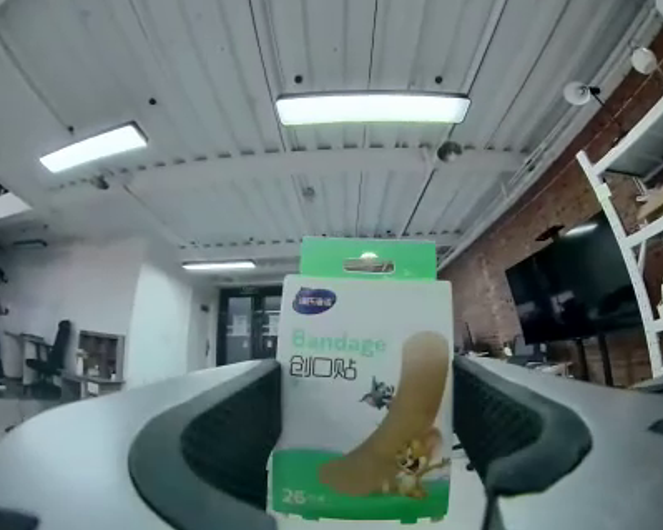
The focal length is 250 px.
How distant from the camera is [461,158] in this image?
6.727 ft

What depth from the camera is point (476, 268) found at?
3.39 meters

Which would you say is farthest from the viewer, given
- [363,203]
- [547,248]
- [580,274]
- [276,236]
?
[276,236]

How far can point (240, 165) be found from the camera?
6.975 feet

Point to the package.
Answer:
[366, 381]

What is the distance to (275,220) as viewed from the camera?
11.139 feet

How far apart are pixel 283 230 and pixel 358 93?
2646mm

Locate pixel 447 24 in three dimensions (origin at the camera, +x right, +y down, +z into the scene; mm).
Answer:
(675, -1479, 1024)

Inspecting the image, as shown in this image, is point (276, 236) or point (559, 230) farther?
point (276, 236)

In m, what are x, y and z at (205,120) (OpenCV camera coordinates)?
(-1.055, -1.140, 1.755)

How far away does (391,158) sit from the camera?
2.05 metres

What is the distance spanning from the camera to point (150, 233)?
346.2 centimetres

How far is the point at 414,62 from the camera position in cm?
131.0

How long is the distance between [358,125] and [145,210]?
2.85m

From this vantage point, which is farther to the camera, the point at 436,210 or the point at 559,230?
the point at 436,210

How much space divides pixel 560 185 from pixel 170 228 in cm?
480.7

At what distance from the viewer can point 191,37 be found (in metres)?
1.11

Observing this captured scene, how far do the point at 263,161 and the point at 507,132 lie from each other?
2.33 m
